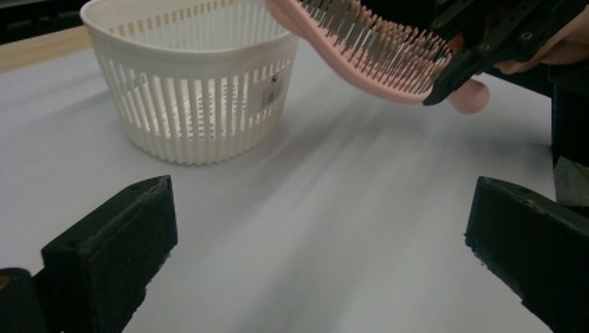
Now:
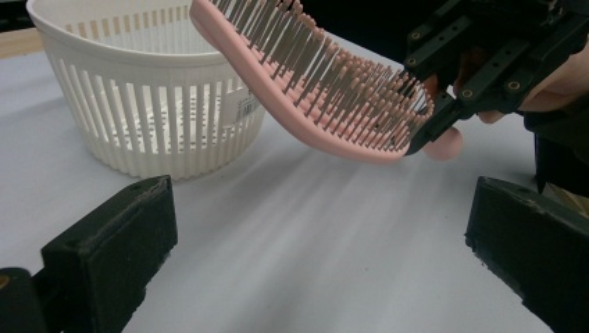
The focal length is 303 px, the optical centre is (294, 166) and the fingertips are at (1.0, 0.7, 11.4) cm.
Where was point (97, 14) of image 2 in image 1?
[143, 14]
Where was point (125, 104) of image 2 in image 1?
[165, 96]
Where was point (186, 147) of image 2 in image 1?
[217, 134]
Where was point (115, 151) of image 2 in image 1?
[155, 140]
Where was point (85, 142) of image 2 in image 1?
[128, 132]
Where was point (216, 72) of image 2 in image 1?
[243, 65]
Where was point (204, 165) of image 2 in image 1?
[233, 150]
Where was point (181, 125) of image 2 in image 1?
[211, 115]
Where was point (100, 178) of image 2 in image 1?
[140, 164]
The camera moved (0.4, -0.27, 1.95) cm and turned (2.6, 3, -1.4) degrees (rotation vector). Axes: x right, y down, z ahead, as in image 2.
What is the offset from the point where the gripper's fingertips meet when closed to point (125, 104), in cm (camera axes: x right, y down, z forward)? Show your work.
In image 1: (165, 96)
Lens distortion: small
Corrected for the turn = (165, 96) rotated by (-2.6, -3, 1.4) degrees = (149, 105)
Disparity in x = 149 - 125 = 24 px
Pixels from centre = 149 - 294 = -145 px
Depth = (focal length · move right - pixels from centre · move ahead) / disparity = (303 · 0.4 - (-145) · 1.95) / 24 = (121.2 - (-282.75)) / 24 = 403.95 / 24 = 16.8 cm
Right of the camera = (x - centre x) · depth / focal length = (125 - 294) · 16.8 / 303 = -9.4 cm
Down from the camera = (y - centre y) · depth / focal length = (104 - 166) · 16.8 / 303 = -3.4 cm
Offset = (right, down, depth) - fingertips = (-9.4, -3.4, 16.8) - (1.0, 0.7, 11.4) = (-10.4, -4.1, 5.4) cm
Between the fingers? no
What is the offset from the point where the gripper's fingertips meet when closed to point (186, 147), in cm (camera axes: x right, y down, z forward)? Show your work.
In image 1: (217, 134)
Lens distortion: small
Corrected for the turn = (217, 134) rotated by (-2.6, -3, 1.4) degrees = (201, 145)
Disparity in x = 201 - 186 = 15 px
Pixels from centre = 201 - 294 = -93 px
Depth = (focal length · move right - pixels from centre · move ahead) / disparity = (303 · 0.4 - (-93) · 1.95) / 15 = (121.2 - (-181.35)) / 15 = 302.55 / 15 = 20.2 cm
Right of the camera = (x - centre x) · depth / focal length = (186 - 294) · 20.2 / 303 = -7.2 cm
Down from the camera = (y - centre y) · depth / focal length = (147 - 166) · 20.2 / 303 = -1.3 cm
Offset = (right, down, depth) - fingertips = (-7.2, -1.3, 20.2) - (1.0, 0.7, 11.4) = (-8.2, -2.0, 8.8) cm
Between the fingers? no
